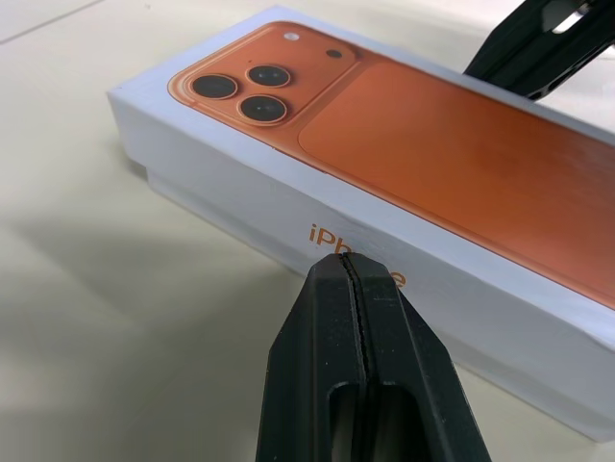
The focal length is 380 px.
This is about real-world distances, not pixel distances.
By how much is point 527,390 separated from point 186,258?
106mm

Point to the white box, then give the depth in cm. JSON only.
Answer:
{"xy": [207, 207], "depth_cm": 12.8}

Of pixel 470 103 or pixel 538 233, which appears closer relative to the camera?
pixel 538 233

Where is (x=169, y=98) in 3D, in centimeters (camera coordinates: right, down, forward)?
(-4.1, -4.0, 11.2)

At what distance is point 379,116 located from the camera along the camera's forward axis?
11.7 cm

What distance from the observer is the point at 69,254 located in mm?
116

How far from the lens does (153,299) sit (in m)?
0.111

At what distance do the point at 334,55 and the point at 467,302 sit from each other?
0.100m

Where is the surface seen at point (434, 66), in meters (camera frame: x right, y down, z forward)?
(0.048, -0.063, 0.144)

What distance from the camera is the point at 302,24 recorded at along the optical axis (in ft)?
0.499

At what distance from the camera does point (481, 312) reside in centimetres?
8.9

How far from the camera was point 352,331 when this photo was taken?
0.063m

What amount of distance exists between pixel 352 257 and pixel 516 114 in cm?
8.9

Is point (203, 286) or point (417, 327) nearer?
point (417, 327)

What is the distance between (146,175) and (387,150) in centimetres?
8.9

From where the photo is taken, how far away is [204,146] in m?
0.102

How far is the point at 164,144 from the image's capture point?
112 millimetres

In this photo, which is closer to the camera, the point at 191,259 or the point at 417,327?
the point at 417,327
